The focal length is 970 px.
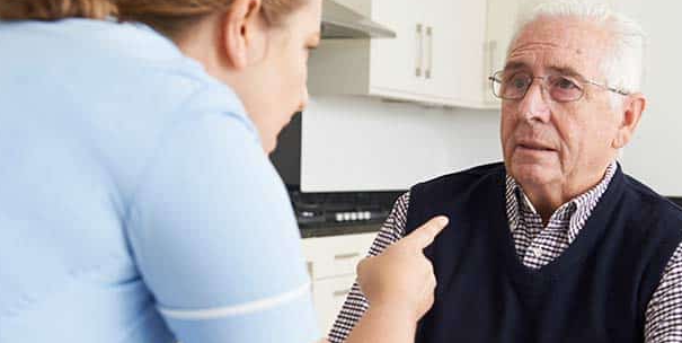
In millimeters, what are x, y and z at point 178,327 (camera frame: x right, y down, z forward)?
(-114, 109, 681)

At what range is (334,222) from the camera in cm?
337

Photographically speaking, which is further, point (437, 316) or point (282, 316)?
point (437, 316)

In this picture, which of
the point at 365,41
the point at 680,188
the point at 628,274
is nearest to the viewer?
the point at 628,274

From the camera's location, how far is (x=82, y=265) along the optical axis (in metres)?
0.67

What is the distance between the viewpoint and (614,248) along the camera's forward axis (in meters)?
1.44

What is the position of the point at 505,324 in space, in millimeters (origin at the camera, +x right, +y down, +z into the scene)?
(244, 227, 1440)

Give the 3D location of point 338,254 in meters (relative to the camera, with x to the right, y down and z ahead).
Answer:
(-0.01, 0.28, 3.33)

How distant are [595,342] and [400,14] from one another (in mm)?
2555

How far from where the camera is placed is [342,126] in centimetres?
408

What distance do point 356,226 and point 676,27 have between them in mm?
1794

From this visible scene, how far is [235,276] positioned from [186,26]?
0.22 metres

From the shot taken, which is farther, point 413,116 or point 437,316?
point 413,116

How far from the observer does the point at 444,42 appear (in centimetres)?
415

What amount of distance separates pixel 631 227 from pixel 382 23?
2311 millimetres

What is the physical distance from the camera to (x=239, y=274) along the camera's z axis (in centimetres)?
64

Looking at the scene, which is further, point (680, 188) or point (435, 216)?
point (680, 188)

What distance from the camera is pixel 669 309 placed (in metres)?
1.31

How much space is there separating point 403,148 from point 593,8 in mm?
2936

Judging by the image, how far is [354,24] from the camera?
10.7ft

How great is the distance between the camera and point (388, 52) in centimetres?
371

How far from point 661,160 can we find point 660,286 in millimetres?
3075

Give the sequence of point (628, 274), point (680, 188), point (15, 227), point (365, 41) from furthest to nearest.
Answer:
1. point (680, 188)
2. point (365, 41)
3. point (628, 274)
4. point (15, 227)
